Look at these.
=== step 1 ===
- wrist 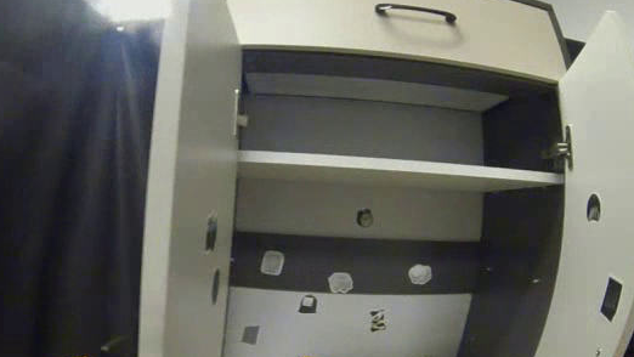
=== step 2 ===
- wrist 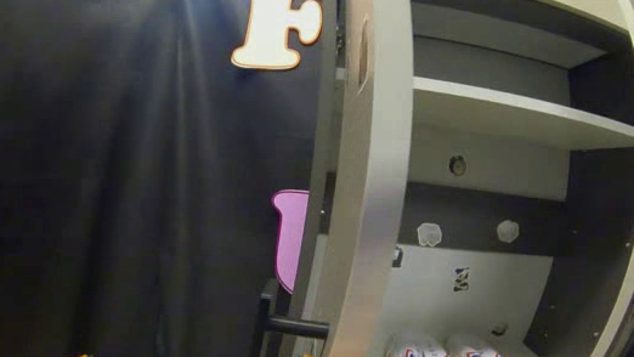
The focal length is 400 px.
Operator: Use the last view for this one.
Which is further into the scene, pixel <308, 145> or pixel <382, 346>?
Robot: pixel <308, 145>
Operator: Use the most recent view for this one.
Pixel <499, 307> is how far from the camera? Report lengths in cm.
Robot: around 69.5 centimetres
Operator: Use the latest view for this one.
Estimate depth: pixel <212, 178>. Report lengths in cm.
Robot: around 107.5 centimetres
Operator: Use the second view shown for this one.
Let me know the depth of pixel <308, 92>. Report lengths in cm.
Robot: around 108.7 centimetres
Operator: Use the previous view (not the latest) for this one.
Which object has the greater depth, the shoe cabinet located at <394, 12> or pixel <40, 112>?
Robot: pixel <40, 112>
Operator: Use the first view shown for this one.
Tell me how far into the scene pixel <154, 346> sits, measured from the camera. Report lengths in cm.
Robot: around 17.9 centimetres
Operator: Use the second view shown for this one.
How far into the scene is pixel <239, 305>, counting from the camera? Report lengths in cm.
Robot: around 111.0 centimetres
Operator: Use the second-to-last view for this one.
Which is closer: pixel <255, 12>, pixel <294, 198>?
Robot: pixel <255, 12>
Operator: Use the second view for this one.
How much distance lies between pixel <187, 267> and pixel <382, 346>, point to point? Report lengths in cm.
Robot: around 65.7 centimetres
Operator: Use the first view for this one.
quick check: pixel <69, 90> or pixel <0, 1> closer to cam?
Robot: pixel <0, 1>
